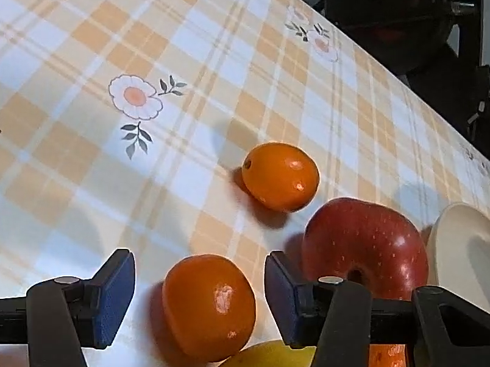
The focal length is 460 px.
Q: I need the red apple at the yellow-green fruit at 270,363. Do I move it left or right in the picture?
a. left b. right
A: a
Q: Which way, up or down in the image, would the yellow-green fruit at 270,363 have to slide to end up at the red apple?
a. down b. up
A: b
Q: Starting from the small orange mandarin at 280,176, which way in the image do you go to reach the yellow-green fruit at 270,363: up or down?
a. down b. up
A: a
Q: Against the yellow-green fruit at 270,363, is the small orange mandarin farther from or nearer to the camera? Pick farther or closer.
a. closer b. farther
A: b
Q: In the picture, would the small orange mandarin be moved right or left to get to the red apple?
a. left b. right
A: b
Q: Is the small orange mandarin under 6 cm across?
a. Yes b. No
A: a
